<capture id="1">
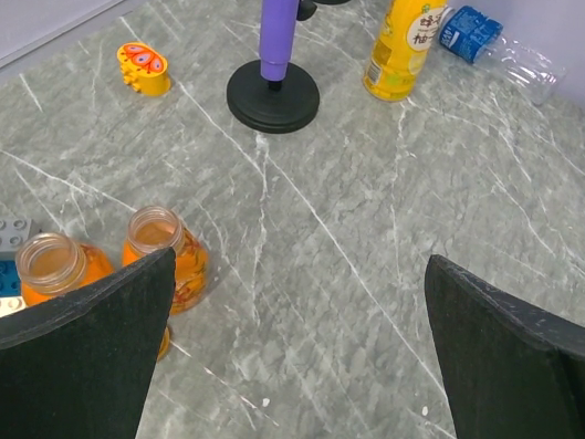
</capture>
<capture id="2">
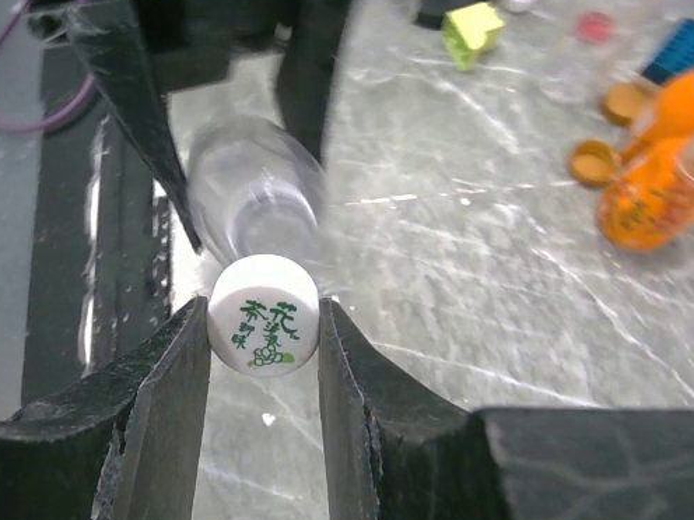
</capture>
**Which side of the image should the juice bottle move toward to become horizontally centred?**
Left

